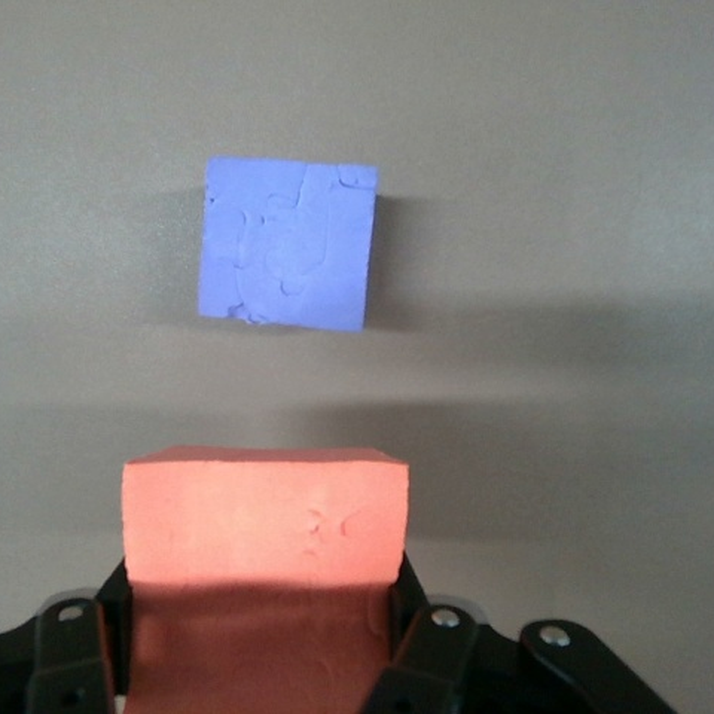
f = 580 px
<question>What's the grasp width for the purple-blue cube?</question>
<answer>roughly 6.0 cm</answer>
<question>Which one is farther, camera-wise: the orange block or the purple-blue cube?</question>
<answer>the purple-blue cube</answer>
